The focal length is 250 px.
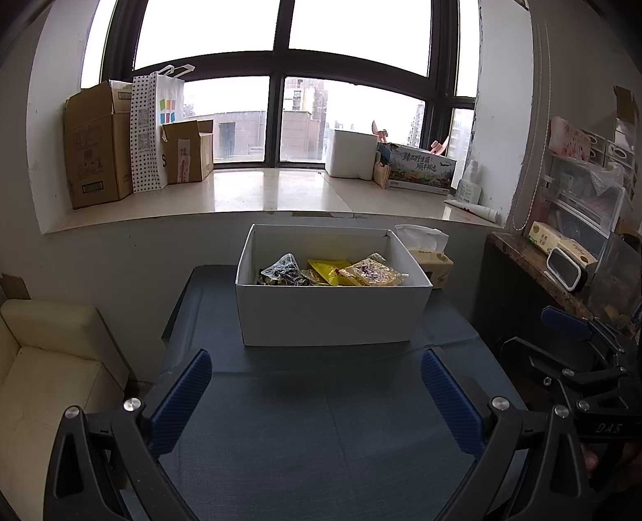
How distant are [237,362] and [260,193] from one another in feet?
1.475

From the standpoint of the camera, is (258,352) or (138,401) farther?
(258,352)

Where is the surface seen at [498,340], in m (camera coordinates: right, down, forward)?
(0.951, 0.410, 1.068)

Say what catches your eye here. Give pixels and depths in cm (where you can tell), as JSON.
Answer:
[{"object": "blue-grey table", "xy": [314, 423], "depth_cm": 27.3}, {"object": "white open box", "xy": [331, 312], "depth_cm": 35.2}, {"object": "cream sofa", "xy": [46, 374]}, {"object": "dark side counter", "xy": [541, 271]}]

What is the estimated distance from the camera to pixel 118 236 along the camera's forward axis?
0.472 m

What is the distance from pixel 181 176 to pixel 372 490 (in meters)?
0.926

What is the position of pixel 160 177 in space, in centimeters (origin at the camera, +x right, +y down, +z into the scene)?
(-50.7, -27.3, 66.1)

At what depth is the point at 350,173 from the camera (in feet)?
2.949

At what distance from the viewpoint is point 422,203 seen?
0.746 metres

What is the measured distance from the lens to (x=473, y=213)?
75.6 centimetres

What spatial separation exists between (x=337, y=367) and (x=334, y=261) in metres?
0.237

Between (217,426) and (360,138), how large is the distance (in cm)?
90.9

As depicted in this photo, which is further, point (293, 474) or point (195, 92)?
point (195, 92)

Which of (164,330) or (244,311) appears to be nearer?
(244,311)

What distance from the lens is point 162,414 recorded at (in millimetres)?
62

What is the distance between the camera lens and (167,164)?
2.265 ft

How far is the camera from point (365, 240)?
53.3 centimetres

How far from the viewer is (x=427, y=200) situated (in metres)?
0.784
